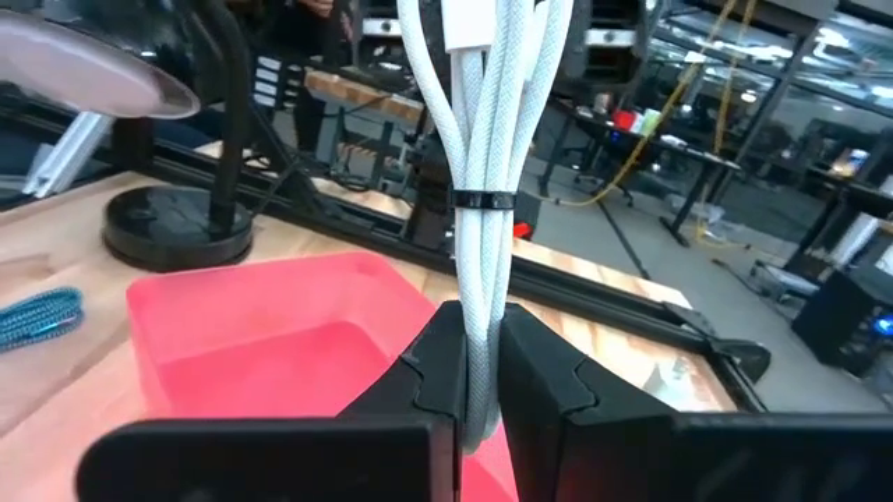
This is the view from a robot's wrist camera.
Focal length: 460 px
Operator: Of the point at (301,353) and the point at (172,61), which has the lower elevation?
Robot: point at (301,353)
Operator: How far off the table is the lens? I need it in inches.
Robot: 10.0
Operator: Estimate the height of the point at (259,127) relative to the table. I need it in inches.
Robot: 3.9
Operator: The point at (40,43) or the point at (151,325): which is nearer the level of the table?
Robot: point at (151,325)
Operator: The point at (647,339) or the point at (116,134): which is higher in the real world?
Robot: point at (116,134)
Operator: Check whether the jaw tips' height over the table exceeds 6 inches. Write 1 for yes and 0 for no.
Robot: 1
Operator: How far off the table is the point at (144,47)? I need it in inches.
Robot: 7.7
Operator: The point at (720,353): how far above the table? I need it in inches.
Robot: 0.7
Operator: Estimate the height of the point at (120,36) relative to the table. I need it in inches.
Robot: 7.8
